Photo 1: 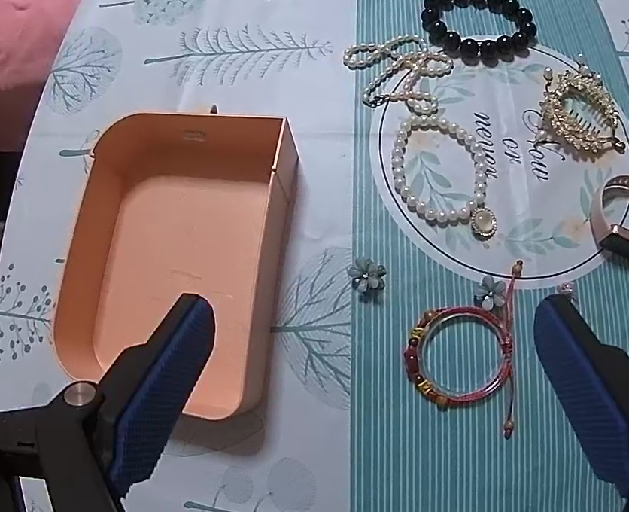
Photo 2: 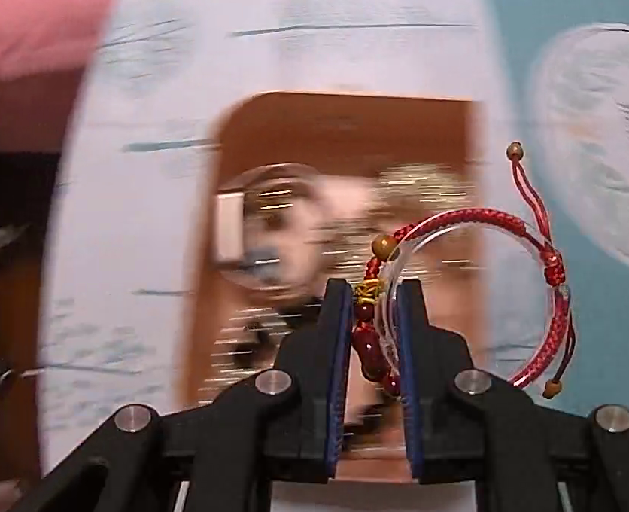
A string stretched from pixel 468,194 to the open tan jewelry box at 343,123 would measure seventy-six millimetres.
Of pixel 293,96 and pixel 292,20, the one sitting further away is pixel 292,20.
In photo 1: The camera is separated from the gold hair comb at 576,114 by three hundred millimetres.
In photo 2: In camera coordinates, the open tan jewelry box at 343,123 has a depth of two hundred thirty-four millimetres.
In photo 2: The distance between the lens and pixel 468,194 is two hundred eight millimetres.
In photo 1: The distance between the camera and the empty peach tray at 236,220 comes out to three hundred six millimetres.
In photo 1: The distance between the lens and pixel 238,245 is three hundred one millimetres.
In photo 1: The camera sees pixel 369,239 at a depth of two hundred ninety-five millimetres.
